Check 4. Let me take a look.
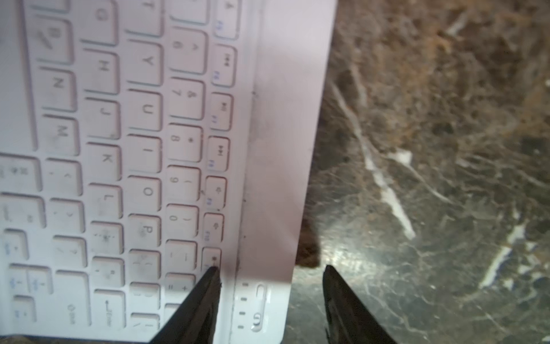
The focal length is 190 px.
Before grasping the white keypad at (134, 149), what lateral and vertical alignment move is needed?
2.2 inches to the left; 2.3 inches up.
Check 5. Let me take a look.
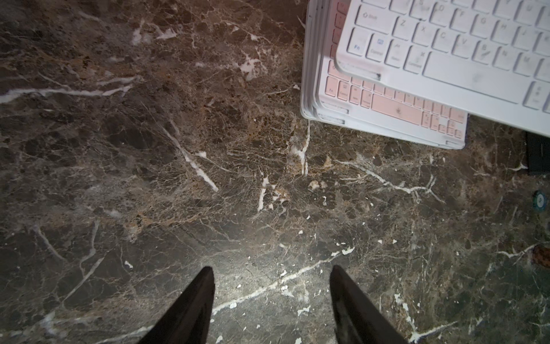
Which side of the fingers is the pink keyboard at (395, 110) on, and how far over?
6.1 inches to the right.
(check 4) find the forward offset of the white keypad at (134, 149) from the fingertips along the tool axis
About 0.4 inches.
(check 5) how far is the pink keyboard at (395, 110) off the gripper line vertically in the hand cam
1.5 inches up.
